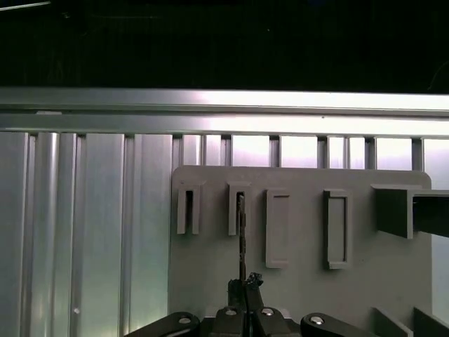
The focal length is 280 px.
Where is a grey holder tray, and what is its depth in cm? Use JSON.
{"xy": [326, 254], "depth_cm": 21.1}
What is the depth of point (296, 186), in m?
0.219
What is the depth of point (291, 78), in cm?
101.6
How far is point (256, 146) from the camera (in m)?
0.227
